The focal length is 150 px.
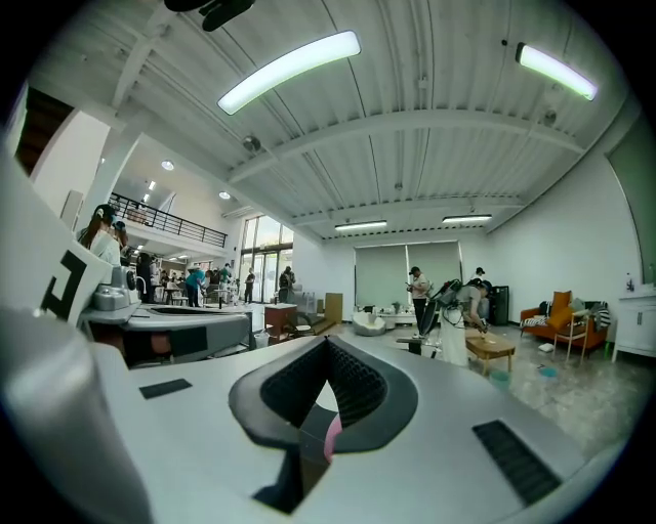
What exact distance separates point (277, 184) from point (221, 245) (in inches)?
258.71

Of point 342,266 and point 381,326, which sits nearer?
point 381,326

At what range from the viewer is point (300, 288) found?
5.49m

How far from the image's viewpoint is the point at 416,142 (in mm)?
1552

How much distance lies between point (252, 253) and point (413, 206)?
6.34 meters

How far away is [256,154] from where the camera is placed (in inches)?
71.77

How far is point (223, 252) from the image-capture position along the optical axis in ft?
22.78

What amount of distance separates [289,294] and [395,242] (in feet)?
12.61

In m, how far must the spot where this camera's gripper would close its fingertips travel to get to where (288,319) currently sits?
2.83

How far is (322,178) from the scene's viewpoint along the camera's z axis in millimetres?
2447

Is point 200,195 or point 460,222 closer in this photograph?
point 460,222

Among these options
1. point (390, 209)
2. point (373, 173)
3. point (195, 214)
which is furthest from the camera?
point (195, 214)

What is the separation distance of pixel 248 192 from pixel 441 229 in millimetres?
5521

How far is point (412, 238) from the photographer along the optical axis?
468.9 cm

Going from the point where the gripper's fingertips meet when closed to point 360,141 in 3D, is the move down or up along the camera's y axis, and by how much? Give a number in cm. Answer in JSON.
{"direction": "up", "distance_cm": 159.0}

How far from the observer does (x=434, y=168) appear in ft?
6.38

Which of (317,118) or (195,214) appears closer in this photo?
(317,118)

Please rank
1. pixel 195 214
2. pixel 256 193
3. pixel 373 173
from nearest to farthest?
pixel 373 173
pixel 256 193
pixel 195 214

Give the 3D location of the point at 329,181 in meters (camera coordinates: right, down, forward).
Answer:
(0.026, -1.394, 2.524)

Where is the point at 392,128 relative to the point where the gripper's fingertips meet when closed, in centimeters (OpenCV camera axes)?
(66.1, -141.6, 111.9)

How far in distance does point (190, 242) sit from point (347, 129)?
313.09 inches

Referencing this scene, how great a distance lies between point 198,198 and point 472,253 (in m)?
11.35

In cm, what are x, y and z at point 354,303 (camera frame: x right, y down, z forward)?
(87.3, 141.5, 504.0)

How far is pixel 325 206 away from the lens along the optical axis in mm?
3352

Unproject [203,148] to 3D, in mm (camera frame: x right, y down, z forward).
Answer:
(-1771, -1603, 1546)

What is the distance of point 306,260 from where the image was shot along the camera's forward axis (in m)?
5.72

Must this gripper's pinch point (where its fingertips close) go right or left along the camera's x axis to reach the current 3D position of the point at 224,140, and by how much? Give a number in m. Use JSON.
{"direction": "left", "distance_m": 1.354}
